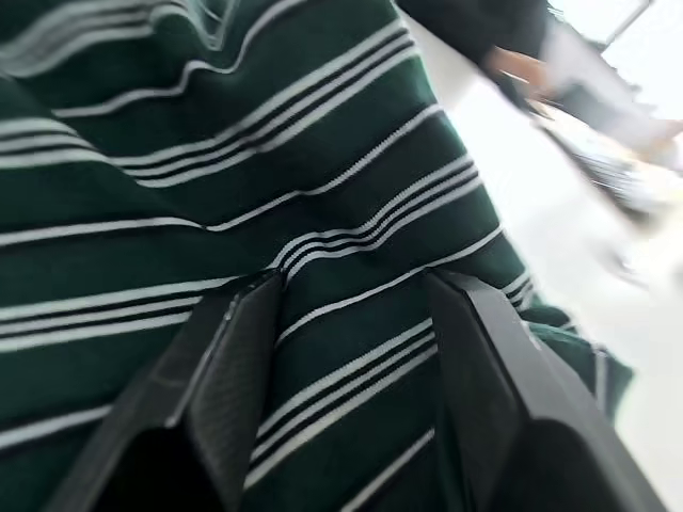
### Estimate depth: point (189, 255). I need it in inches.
3.5 inches

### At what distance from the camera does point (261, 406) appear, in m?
0.077 meters

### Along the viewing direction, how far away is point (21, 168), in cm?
6.9 centimeters

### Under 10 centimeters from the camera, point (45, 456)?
yep

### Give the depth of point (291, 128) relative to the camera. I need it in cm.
9.6 centimeters

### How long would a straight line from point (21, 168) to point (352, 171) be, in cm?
7.9 centimeters

